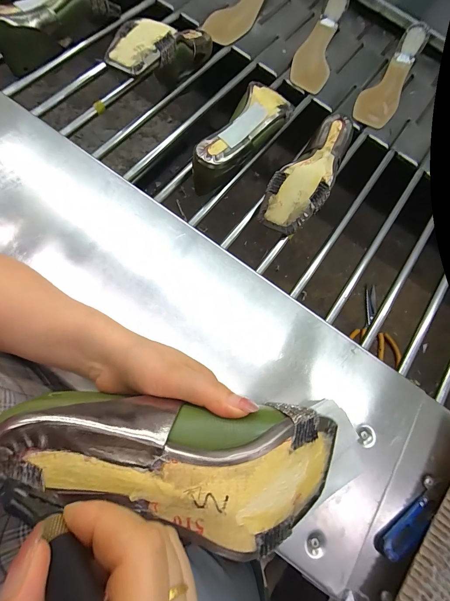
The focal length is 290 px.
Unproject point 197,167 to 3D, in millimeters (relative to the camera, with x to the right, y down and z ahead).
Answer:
(-42, -202, 446)

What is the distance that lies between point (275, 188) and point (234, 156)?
0.079 m

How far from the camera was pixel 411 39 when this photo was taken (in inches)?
22.24

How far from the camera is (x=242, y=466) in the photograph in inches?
6.71

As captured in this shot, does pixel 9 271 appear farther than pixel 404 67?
No

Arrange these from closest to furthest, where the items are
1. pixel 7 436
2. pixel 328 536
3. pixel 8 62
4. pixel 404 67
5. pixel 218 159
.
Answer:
pixel 7 436 → pixel 328 536 → pixel 218 159 → pixel 8 62 → pixel 404 67

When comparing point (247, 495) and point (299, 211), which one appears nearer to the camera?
point (247, 495)

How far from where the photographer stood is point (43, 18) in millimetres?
469

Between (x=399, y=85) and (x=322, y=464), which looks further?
(x=399, y=85)

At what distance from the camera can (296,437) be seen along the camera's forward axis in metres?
0.188

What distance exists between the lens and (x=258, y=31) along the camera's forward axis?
23.78 inches

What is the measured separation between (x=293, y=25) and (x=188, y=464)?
2.701ft

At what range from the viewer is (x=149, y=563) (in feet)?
0.329

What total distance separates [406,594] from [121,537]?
337 millimetres

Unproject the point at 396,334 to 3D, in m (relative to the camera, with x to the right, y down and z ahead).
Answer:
(0.371, 0.073, 0.635)

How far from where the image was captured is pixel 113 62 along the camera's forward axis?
1.434 feet

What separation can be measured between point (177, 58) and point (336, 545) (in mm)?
696

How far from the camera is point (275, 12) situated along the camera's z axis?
62.1cm

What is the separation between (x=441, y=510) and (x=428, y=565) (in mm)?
52

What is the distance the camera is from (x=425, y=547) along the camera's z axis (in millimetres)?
295

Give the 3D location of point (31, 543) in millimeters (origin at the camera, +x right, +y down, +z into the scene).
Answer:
(-71, 89, 107)

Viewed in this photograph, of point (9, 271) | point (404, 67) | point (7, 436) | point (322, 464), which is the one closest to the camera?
point (7, 436)

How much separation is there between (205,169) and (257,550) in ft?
1.438
